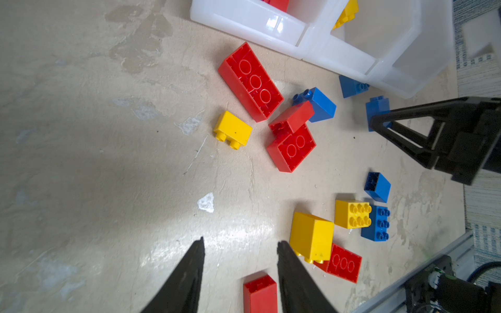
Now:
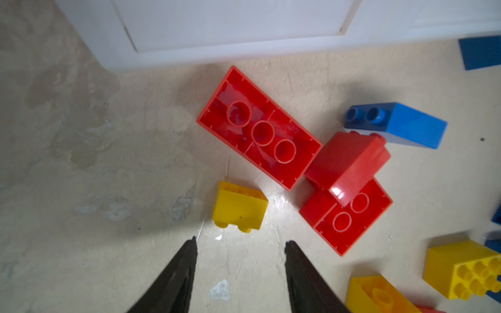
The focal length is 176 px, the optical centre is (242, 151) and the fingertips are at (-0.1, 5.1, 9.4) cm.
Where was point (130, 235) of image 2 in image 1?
[149, 134]
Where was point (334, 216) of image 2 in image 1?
[288, 145]
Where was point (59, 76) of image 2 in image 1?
[135, 12]
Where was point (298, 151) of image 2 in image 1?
[271, 98]
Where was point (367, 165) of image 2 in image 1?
[303, 115]
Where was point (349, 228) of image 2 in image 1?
[295, 156]
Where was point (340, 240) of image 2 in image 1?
[290, 162]
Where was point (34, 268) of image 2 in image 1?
[52, 140]
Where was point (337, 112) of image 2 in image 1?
[288, 97]
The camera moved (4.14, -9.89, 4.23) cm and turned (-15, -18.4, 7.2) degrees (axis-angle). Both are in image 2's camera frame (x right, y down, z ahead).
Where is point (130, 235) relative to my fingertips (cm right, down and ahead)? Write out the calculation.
Same point in image 1: (149, 134)
Lens distortion: small
With the camera's turn undone = (149, 134) rotated by (15, 18.4, -7.2) degrees = (206, 98)
Disparity in y = 98 - 235 = -137 px
Pixels from centre = 98 - 151 = -53 px
Depth = (focal length · move down - pixels from centre · move ahead) / disparity = (176 · (-9.89) - (-53) · 4.23) / (-137) = (-1740.64 - (-224.19)) / (-137) = -1516.45 / (-137) = 11.1 cm
Right of the camera ≈ -7.0 cm
Down from the camera ≈ 4.9 cm
Offset = (right, down, depth) - fingertips = (-7.0, 4.9, 11.1) - (-0.1, 5.1, 9.4) = (-6.9, -0.2, 1.7) cm
Between the fingers? no
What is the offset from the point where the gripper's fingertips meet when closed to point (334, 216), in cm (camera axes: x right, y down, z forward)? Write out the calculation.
Same point in image 1: (288, 145)
Lens distortion: small
With the camera's turn undone = (288, 145) rotated by (15, 18.4, -7.2) degrees = (357, 81)
Disparity in y = 81 - 216 = -135 px
Pixels from centre = 81 - 151 = -70 px
Depth = (focal length · move down - pixels from centre · move ahead) / disparity = (176 · (-9.89) - (-70) · 4.23) / (-135) = (-1740.64 - (-296.1)) / (-135) = -1444.54 / (-135) = 10.7 cm
Right of the camera ≈ 5.6 cm
Down from the camera ≈ 3.7 cm
Offset = (right, down, depth) - fingertips = (5.6, 3.7, 10.7) - (-0.1, 5.1, 9.4) = (5.7, -1.4, 1.3) cm
Between the fingers? no
